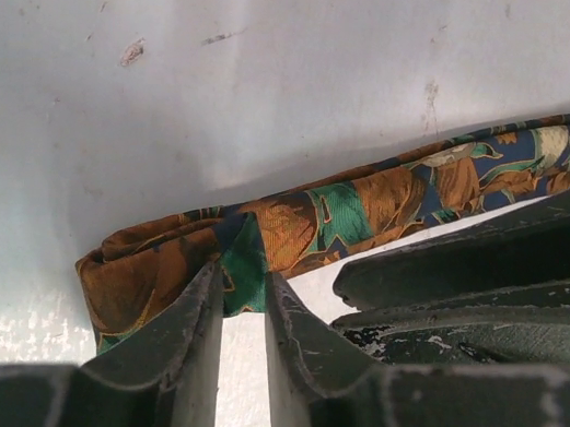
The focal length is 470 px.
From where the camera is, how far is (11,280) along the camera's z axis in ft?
0.44

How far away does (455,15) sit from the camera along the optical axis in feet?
0.77

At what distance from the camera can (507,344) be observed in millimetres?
115

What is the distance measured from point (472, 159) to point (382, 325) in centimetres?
15.5

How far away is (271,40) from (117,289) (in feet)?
0.34

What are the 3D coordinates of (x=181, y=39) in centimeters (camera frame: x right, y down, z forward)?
(-3.4, -5.6, 15.0)

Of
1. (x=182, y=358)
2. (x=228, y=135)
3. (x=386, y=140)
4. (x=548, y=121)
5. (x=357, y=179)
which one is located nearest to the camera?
(x=182, y=358)

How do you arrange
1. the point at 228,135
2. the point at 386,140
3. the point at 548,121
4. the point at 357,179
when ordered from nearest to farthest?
1. the point at 228,135
2. the point at 357,179
3. the point at 386,140
4. the point at 548,121

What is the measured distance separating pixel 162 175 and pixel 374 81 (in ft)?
0.35

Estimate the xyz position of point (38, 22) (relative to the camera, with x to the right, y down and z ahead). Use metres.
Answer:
(-0.067, -0.052, 0.123)

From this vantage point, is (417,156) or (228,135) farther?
(417,156)

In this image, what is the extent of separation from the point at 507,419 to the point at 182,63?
0.14 m

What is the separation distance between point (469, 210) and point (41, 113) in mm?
213

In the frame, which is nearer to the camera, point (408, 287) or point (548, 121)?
point (408, 287)

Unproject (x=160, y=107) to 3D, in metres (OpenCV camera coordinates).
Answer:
(-0.041, -0.035, 0.152)

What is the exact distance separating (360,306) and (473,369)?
0.12m

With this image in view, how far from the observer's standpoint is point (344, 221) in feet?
0.64

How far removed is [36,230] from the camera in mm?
136

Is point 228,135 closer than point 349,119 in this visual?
Yes

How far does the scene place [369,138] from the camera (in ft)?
0.71

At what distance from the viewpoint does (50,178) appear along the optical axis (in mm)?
135

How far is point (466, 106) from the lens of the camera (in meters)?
0.26

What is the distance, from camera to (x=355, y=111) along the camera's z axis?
0.682 ft
